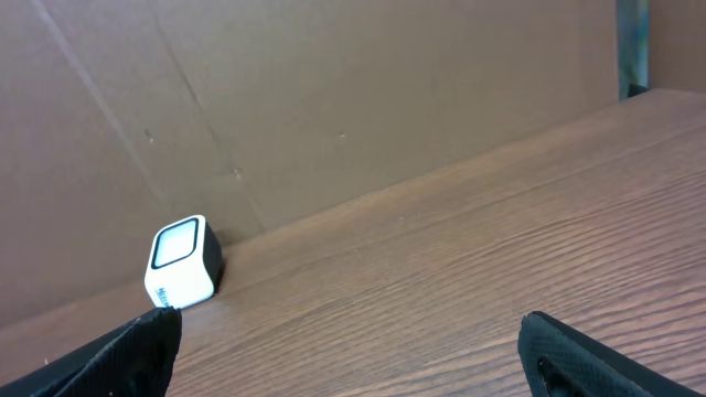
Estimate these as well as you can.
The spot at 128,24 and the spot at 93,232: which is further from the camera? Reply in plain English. Of the spot at 128,24 and the spot at 93,232, the more remote from the camera is the spot at 93,232.
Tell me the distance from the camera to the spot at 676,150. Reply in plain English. The distance between the lens and the spot at 676,150 is 443 mm.
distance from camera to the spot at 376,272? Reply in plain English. The range from the camera to the spot at 376,272 is 435 mm.
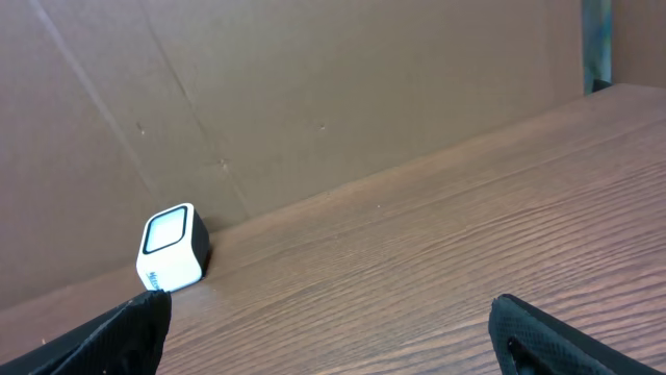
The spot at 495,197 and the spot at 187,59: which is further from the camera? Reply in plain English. Of the spot at 495,197 and the spot at 187,59, the more remote from the camera is the spot at 187,59.
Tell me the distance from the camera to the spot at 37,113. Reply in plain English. The distance between the lens and the spot at 37,113 is 563 mm.
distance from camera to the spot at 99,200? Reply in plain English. The range from the camera to the spot at 99,200 is 630 mm.
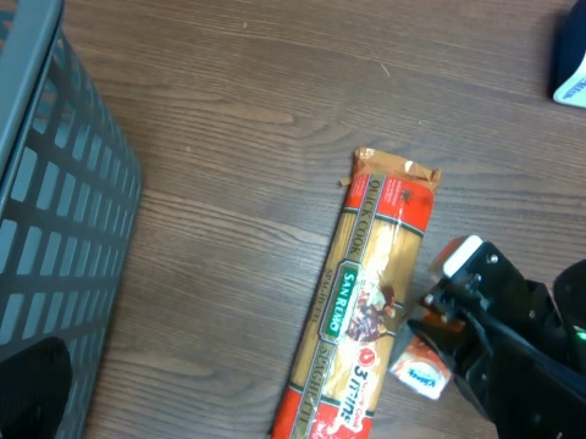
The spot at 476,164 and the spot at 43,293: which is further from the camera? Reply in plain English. Of the spot at 476,164 and the spot at 43,293, the more remote from the camera is the spot at 476,164.
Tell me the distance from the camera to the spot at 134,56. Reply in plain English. The distance between the lens and the spot at 134,56 is 452 mm.
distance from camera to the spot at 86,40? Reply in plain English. The range from the camera to the spot at 86,40 is 453 mm.
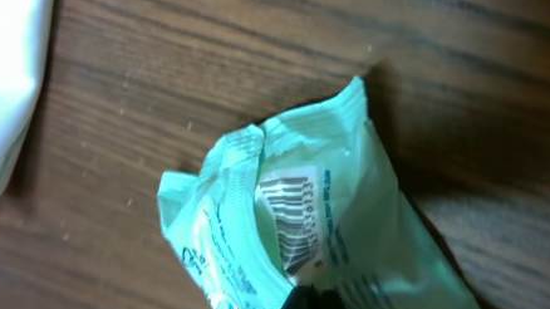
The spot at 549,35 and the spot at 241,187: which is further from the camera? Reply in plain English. Of the spot at 549,35 and the spot at 241,187, the more remote from the camera is the spot at 241,187.
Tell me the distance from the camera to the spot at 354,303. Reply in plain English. The distance between the lens and the spot at 354,303 is 92 mm.
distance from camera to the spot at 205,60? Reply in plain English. The range from the camera to the spot at 205,60 is 115 mm.
